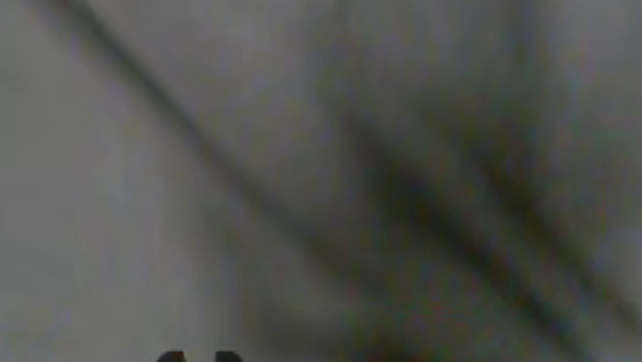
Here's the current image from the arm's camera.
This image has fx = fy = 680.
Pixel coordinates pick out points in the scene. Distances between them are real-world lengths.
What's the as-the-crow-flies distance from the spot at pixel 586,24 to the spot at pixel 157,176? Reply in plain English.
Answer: The Euclidean distance from the spot at pixel 586,24 to the spot at pixel 157,176 measures 0.146 m.
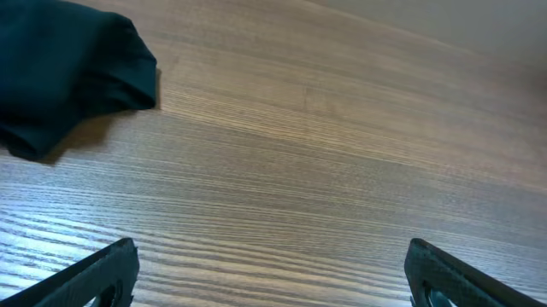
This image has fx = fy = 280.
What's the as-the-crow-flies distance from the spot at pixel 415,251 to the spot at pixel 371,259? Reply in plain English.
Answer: The Euclidean distance from the spot at pixel 415,251 to the spot at pixel 371,259 measures 0.162 m.
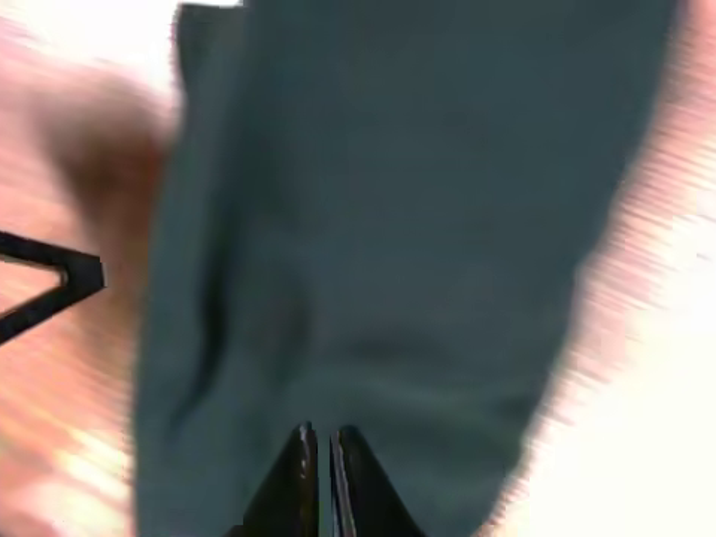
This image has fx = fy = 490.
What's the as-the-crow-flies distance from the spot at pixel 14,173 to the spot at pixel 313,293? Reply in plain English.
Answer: The Euclidean distance from the spot at pixel 14,173 to the spot at pixel 313,293 measures 0.173 m.
